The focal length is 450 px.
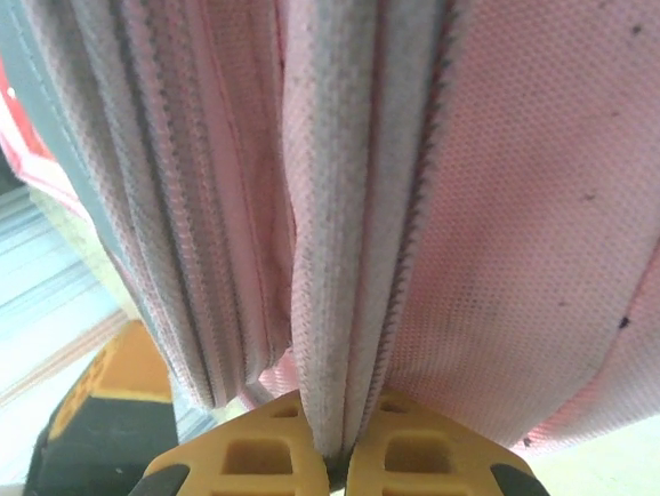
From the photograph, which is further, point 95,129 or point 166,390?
point 166,390

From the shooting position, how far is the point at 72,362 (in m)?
0.690

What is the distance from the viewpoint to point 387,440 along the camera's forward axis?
0.070 m

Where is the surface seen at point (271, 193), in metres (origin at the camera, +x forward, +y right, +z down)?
(0.073, -0.010, -0.009)

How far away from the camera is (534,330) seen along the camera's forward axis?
0.073 m

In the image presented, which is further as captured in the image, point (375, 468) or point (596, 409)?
point (596, 409)

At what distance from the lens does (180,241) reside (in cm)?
6.7

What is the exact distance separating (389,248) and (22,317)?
2.592 ft

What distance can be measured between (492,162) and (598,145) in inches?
0.53

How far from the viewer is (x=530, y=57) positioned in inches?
2.12

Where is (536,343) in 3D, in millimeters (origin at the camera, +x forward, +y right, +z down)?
(74, 35, 16)

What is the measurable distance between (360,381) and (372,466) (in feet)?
0.039

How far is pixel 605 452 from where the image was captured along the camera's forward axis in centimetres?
20.1

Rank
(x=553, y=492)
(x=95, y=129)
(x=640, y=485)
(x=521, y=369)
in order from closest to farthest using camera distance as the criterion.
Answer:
1. (x=95, y=129)
2. (x=521, y=369)
3. (x=640, y=485)
4. (x=553, y=492)

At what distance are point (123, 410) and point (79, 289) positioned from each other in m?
0.607

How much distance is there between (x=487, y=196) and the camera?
0.066 meters

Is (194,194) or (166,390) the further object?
(166,390)

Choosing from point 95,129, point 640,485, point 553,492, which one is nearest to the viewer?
point 95,129

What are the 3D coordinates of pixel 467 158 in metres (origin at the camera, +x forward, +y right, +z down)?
(0.062, 0.019, -0.013)

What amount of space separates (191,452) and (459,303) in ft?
0.157

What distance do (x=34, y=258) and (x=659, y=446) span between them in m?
0.812

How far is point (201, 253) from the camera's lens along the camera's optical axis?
0.226 feet

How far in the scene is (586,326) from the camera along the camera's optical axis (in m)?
0.071
